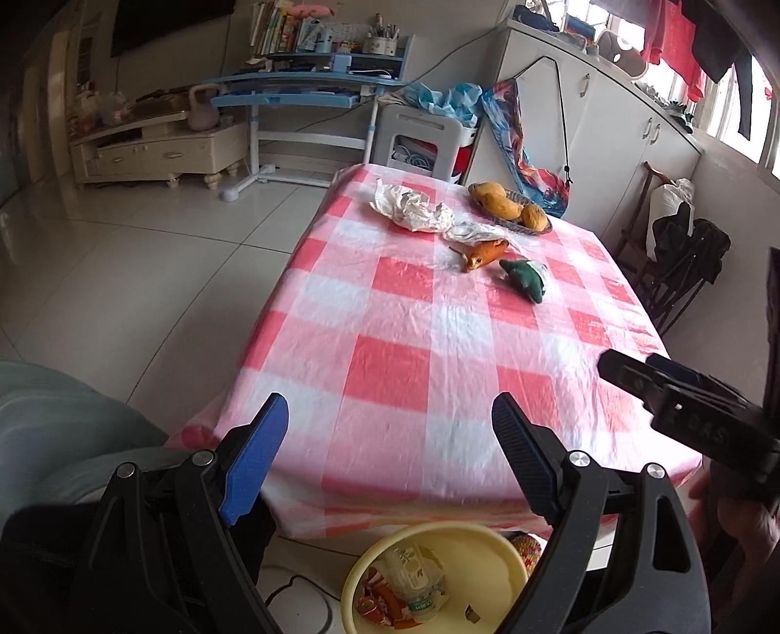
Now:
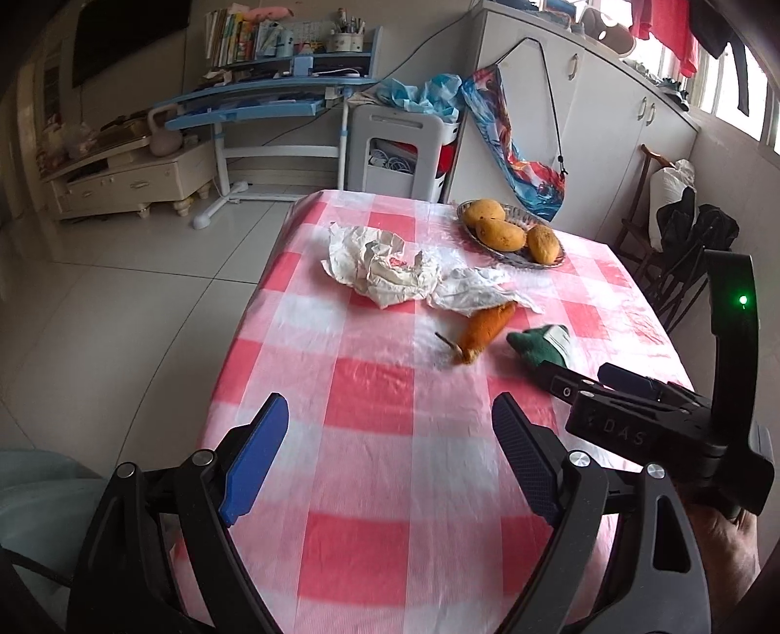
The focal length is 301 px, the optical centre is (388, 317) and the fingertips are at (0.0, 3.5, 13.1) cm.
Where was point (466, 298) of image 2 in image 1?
[471, 235]
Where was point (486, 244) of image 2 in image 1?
[489, 211]
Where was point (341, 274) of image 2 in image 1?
[383, 210]
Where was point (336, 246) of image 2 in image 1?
[379, 195]
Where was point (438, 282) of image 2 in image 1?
[452, 225]
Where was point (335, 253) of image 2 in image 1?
[378, 199]
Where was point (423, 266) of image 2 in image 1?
[442, 211]
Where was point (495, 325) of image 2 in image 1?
[491, 251]
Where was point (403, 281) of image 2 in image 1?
[428, 217]
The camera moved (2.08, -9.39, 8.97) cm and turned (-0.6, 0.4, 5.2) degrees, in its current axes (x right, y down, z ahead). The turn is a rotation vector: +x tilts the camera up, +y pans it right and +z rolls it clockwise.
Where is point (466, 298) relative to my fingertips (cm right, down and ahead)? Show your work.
In image 1: (471, 235)
Lens distortion: too large to triangulate
Depth by eye ~ 25.3 cm
Right of the camera = (x - centre x) * depth / focal length = (466 - 388) * 25.3 / 301 = 6.6 cm
Down from the camera = (y - centre y) * depth / focal length = (298 - 317) * 25.3 / 301 = -1.6 cm
Offset = (right, down, depth) - fingertips = (6.6, -1.6, 25.3) - (0.0, 3.5, 13.1) = (6.6, -5.1, 12.2) cm
Between the fingers? no
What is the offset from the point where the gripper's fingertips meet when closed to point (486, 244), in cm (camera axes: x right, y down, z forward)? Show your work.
In image 1: (489, 211)
Lens distortion: too large to triangulate
Depth by eye ~ 32.9 cm
Right of the camera ~ 11.4 cm
Down from the camera ~ -8.4 cm
Offset = (right, down, depth) - fingertips = (11.4, -8.4, 32.9) - (0.0, 3.5, 13.1) = (11.4, -11.9, 19.8) cm
Between the fingers? no
